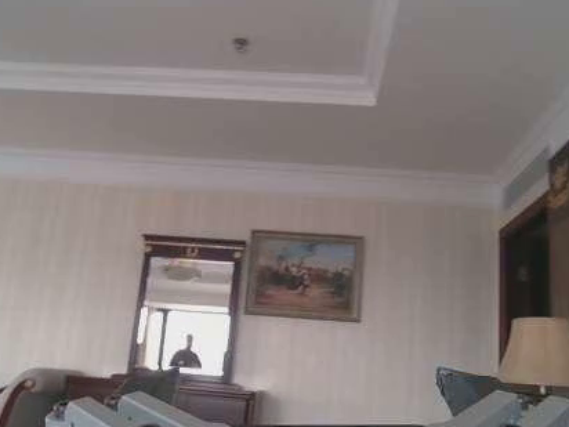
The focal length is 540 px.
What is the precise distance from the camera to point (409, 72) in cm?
276.3

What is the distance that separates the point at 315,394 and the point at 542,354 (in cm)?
169.8

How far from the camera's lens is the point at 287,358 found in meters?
3.638

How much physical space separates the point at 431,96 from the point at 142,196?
7.219ft

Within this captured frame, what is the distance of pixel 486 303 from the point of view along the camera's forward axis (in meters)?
3.672

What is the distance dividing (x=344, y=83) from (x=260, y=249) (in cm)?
136.1

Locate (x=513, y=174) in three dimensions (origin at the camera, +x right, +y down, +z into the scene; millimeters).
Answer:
(1521, -255, 3619)

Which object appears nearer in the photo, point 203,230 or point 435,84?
point 435,84

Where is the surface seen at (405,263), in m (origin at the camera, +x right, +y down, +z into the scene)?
(0.848, 0.353, 3.790)

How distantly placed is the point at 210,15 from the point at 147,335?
84.65 inches

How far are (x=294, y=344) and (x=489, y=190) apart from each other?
69.95 inches

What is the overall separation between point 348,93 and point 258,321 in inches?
64.95

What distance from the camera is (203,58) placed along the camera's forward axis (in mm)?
2998

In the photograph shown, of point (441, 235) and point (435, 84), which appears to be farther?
point (441, 235)

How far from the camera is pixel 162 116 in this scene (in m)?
3.443

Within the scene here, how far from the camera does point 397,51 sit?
260.8cm

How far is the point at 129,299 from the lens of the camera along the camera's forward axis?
150.24 inches

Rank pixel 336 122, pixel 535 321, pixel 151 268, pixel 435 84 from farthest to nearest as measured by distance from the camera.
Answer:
pixel 151 268 → pixel 336 122 → pixel 435 84 → pixel 535 321

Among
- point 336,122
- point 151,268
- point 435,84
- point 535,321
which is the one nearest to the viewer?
point 535,321

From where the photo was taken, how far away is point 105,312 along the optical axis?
3.797m

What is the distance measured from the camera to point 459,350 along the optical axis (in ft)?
11.771

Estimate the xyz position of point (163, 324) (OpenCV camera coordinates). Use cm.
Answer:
(-84.2, 77.1, 371.2)

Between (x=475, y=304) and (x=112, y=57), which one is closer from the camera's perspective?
(x=112, y=57)
